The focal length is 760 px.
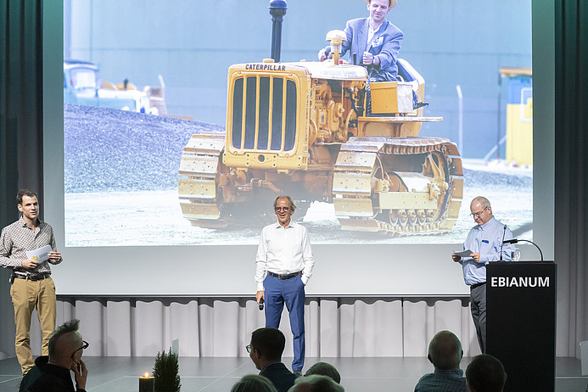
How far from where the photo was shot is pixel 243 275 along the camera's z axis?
682 cm

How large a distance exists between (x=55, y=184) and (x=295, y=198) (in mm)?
2231

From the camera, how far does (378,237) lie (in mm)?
6759

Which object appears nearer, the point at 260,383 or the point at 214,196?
the point at 260,383

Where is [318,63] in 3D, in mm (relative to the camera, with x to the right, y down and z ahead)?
(218, -1176, 6776)

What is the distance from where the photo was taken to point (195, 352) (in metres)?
6.88

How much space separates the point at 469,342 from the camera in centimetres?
669

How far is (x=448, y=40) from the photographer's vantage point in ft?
22.1

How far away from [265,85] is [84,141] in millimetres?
1746

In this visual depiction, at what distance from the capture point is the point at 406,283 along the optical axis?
6.72 m

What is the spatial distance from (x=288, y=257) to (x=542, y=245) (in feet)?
7.85

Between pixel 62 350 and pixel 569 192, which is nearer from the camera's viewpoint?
pixel 62 350

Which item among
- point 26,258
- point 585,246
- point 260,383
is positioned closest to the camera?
point 260,383

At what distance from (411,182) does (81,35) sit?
328 centimetres

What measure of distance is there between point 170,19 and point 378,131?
2122 millimetres

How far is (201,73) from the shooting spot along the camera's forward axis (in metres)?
6.89

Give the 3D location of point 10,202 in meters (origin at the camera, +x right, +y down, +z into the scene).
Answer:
(-2.58, 0.06, 6.97)

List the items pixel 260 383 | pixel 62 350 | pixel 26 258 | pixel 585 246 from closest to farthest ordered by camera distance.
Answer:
1. pixel 260 383
2. pixel 62 350
3. pixel 26 258
4. pixel 585 246

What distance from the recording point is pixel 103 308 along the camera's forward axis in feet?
23.0

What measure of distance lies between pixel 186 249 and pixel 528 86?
11.1ft

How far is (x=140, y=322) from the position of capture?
6.94m

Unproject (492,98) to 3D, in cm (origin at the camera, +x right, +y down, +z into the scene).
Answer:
(176, -87, 675)

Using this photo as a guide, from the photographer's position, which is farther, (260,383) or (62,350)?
(62,350)
